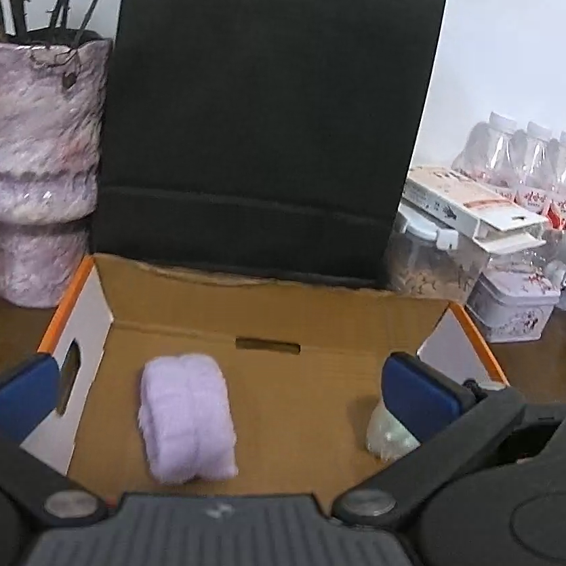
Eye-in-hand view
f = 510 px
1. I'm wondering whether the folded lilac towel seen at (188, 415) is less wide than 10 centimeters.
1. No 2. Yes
2
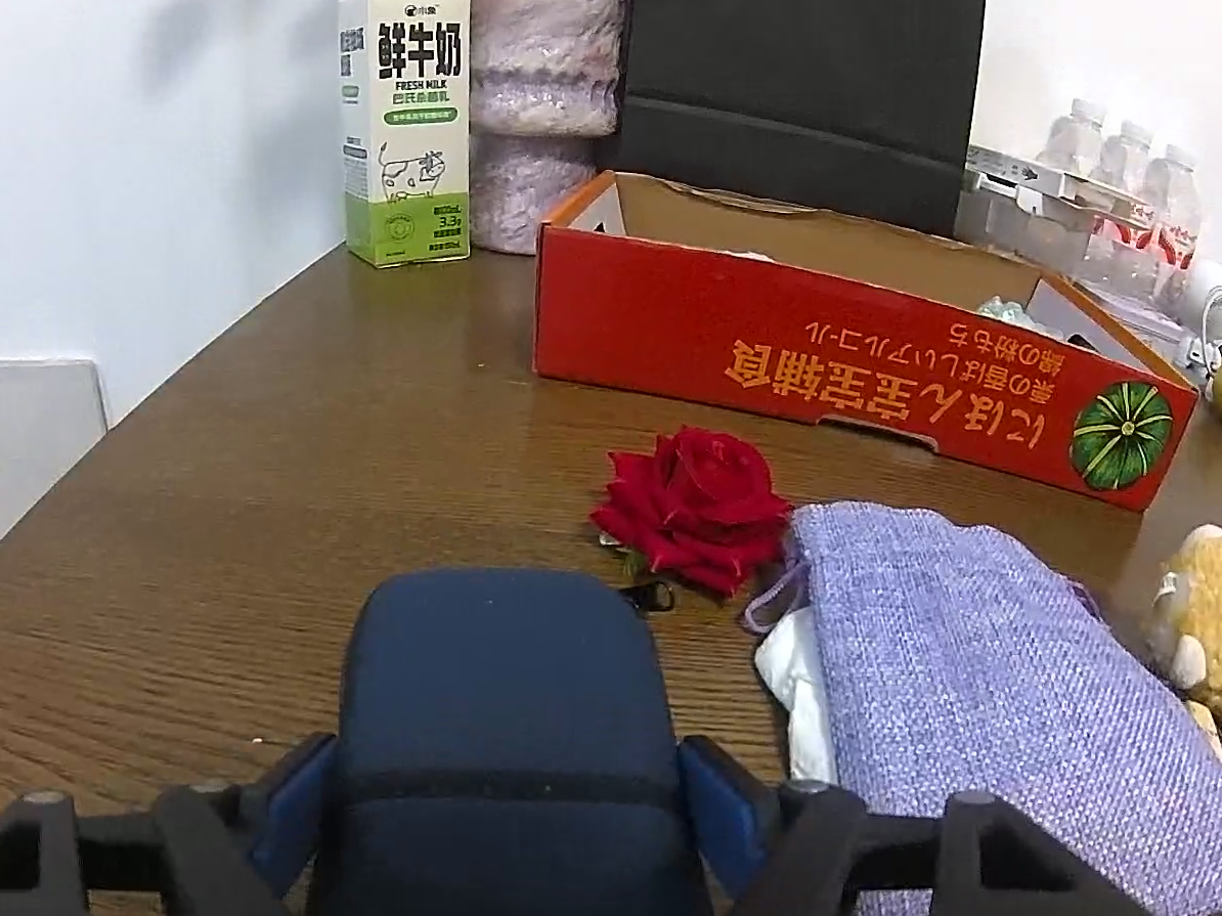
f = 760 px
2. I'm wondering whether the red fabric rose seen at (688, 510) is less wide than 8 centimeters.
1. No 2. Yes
2
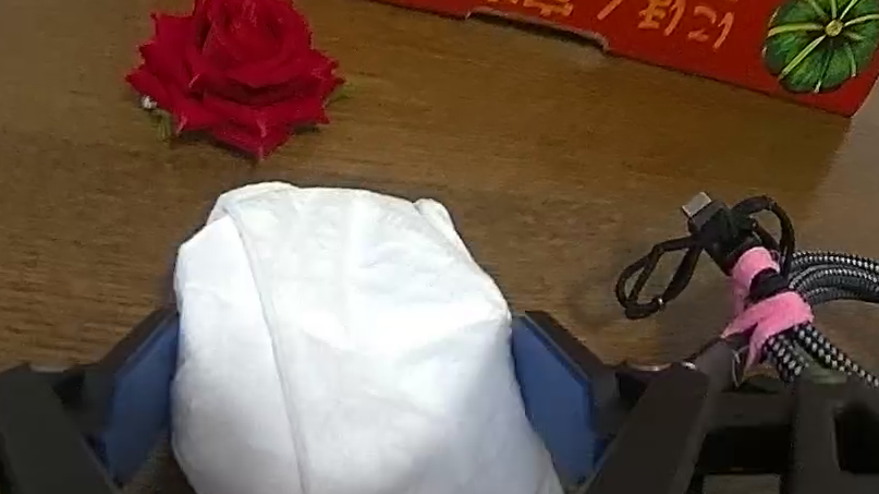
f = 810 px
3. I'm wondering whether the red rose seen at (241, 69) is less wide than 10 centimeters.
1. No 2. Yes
2
